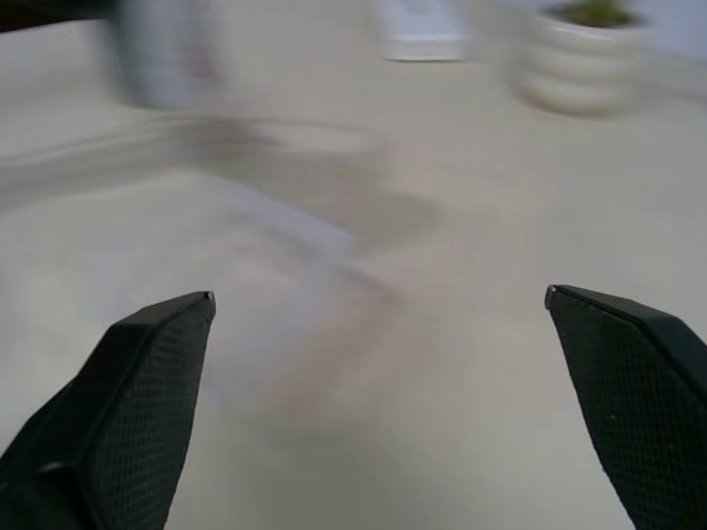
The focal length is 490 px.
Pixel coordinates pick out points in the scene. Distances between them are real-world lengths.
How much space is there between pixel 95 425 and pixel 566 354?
82 mm

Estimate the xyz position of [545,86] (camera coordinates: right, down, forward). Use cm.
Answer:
(17.4, -16.2, 44.3)

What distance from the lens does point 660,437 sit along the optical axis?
0.07 m

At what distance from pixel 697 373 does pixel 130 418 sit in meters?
0.07

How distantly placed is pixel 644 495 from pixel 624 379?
1.6 cm

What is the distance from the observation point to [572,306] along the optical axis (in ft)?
0.31

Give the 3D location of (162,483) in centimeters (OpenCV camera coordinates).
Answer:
(-2.9, 3.3, 7.3)

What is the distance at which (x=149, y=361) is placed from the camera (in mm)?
70

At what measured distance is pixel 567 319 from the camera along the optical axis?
9.7 centimetres

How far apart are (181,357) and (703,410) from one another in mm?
76

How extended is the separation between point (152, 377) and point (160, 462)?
13mm

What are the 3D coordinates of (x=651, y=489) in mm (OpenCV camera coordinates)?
(42, 32, 70)

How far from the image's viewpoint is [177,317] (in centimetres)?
8.3

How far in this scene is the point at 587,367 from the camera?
0.09 meters

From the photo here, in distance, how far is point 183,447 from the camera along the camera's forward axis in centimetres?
8.3

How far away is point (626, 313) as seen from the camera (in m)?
0.08

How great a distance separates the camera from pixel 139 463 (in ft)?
0.22

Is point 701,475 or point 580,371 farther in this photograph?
point 580,371

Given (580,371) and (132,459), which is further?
(580,371)
